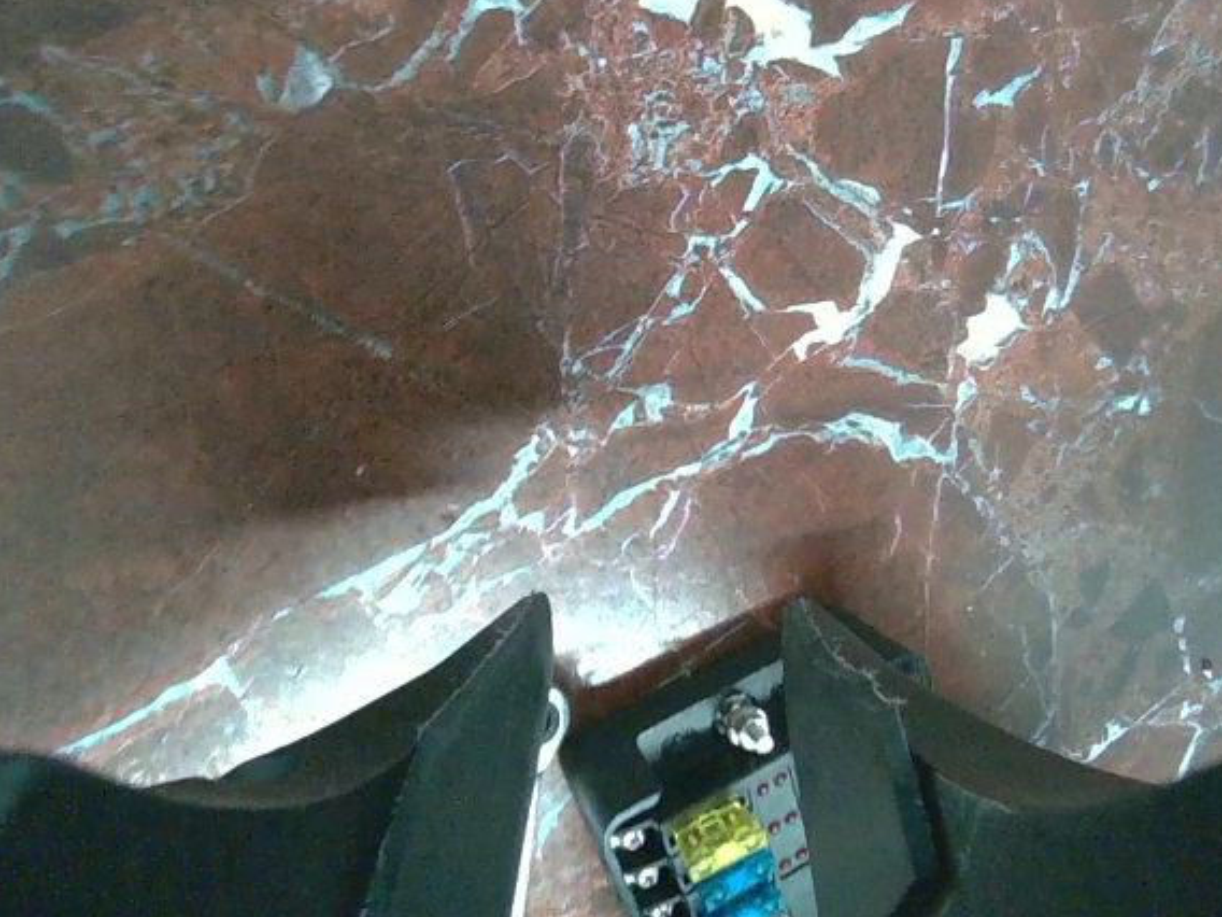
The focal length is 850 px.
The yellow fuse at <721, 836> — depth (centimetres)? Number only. 19
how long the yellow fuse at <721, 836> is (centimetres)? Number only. 2
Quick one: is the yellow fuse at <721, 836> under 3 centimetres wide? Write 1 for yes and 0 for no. 1
